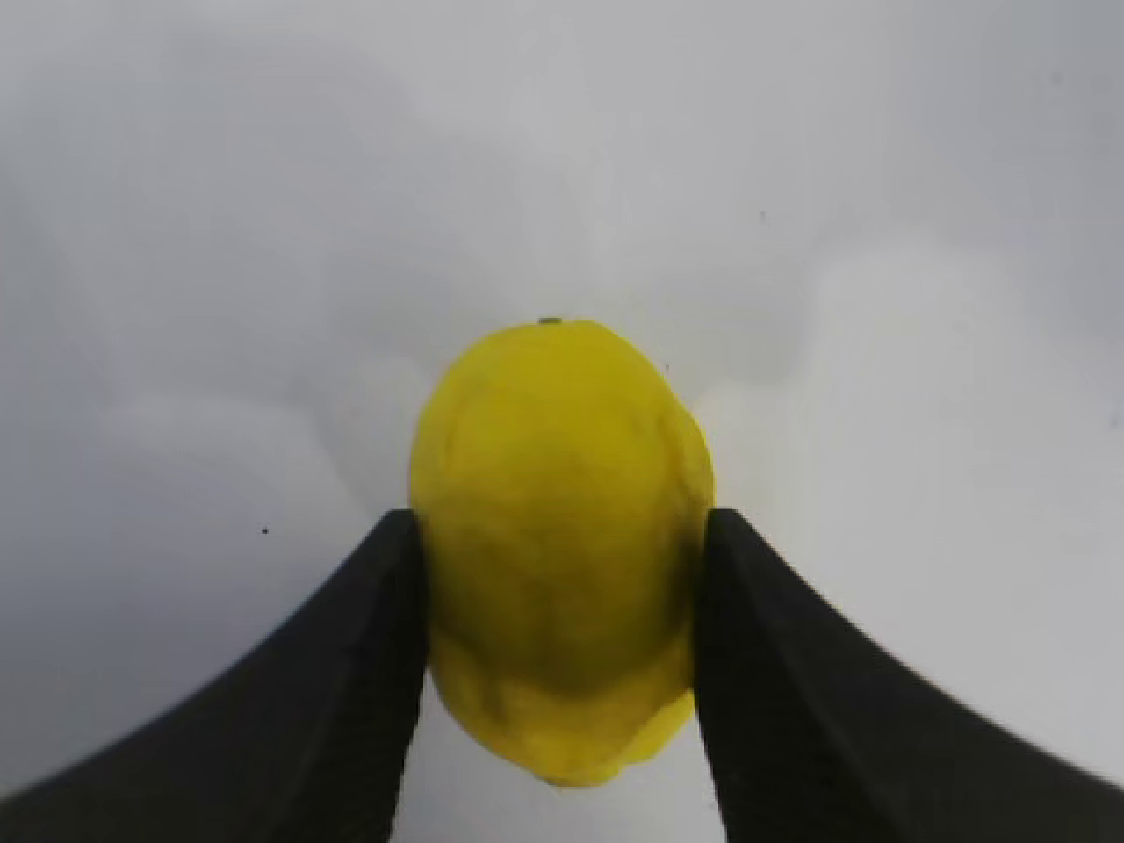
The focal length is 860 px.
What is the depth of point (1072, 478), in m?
0.154
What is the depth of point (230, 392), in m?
0.173
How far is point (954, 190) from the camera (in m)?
0.154
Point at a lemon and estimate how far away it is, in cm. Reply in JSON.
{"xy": [564, 482], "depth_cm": 10.2}
